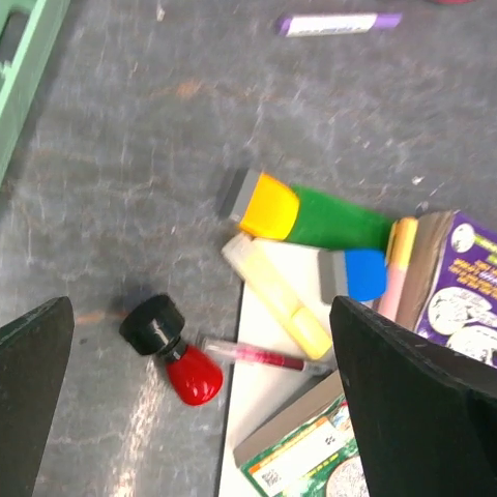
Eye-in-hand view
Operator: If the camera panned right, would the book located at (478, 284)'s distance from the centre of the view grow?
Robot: no
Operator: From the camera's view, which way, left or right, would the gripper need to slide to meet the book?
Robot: right
